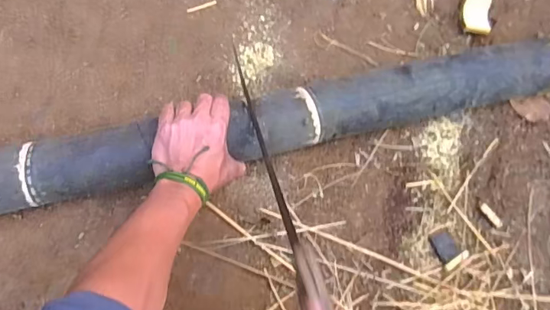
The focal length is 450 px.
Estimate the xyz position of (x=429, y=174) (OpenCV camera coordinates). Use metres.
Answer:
(0.229, 0.029, 0.700)

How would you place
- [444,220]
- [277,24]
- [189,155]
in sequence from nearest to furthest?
[189,155], [277,24], [444,220]

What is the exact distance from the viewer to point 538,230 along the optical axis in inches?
28.89

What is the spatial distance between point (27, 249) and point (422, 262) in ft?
1.857

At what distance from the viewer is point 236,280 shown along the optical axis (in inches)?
25.28

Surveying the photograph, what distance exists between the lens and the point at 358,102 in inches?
23.29

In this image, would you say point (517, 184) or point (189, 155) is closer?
point (189, 155)

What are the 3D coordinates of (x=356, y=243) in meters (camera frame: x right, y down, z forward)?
(0.115, 0.127, 0.670)

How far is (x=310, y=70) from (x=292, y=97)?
0.300ft

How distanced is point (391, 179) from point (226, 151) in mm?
273

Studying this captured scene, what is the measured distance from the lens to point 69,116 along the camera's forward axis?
0.581 meters

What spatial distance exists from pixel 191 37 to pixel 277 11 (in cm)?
13.0

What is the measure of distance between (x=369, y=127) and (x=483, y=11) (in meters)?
0.270

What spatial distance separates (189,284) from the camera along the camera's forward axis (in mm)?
624

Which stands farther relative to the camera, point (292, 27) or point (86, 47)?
point (292, 27)

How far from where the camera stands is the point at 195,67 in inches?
24.40

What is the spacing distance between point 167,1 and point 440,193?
1.615ft

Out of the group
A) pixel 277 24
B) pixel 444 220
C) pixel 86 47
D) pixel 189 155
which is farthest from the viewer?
pixel 444 220

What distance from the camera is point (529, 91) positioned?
66.1cm

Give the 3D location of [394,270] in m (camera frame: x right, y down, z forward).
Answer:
(0.173, 0.169, 0.687)

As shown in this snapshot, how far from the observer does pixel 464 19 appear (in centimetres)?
68.9

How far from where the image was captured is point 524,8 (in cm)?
73.4
